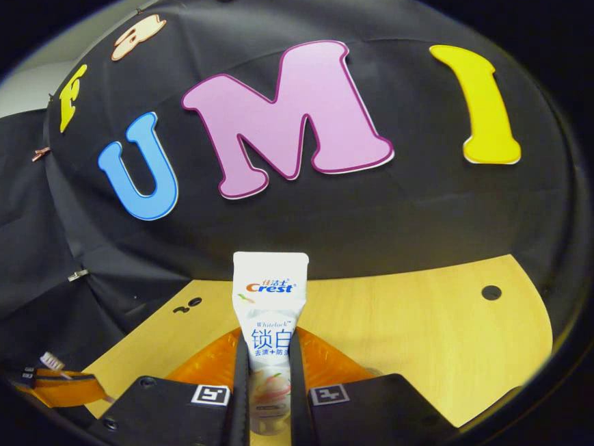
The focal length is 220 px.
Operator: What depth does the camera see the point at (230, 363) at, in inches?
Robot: Its depth is about 3.4 inches.
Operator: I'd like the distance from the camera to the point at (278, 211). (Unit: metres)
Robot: 0.524 metres or so.
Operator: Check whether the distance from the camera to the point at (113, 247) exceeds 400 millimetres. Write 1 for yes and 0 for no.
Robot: 1
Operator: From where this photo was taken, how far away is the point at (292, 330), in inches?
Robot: Estimated at 4.7 inches.
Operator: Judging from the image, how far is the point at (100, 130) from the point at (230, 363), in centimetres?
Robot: Looks like 85.9 centimetres.
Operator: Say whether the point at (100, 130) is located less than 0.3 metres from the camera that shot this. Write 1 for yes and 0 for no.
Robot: 0
